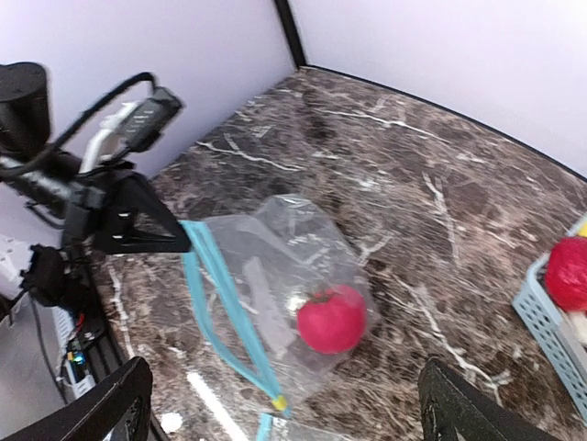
Prompt: I'm curious how wide the red fruit at (x=333, y=317) is. In centimetres, please. Spell it out.
Response: seven centimetres

Prompt: How much distance lies between the red fruit at (x=333, y=317) and the light-blue basket at (x=548, y=326), point to point? In centimetres, please. Spell it out.
Response: twenty-four centimetres

Prompt: What depth does the camera see the light-blue basket at (x=548, y=326) at? In centimetres, please. Spell it out.
Response: twenty-three centimetres

Prompt: Checking: how far is the red fruit at (x=333, y=317) from my camera right now? In centimetres, please. Spell it out.
Response: thirty centimetres

